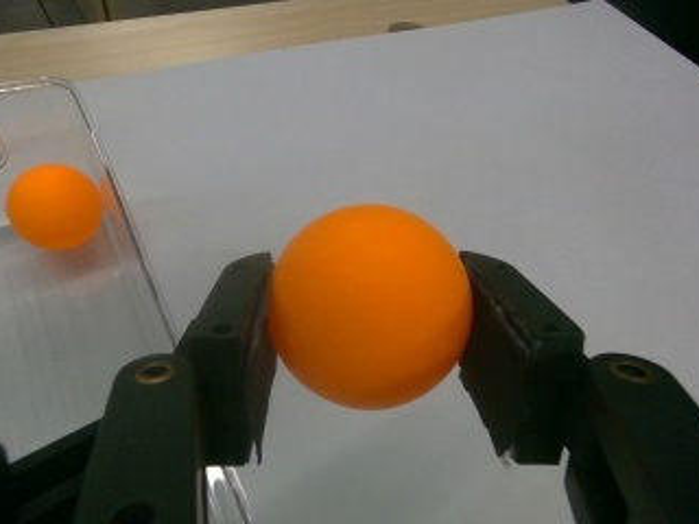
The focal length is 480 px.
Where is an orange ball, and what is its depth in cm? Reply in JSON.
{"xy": [372, 298], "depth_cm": 7.1}
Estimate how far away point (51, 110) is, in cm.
29.5
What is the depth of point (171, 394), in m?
0.064
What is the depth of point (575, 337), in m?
0.063
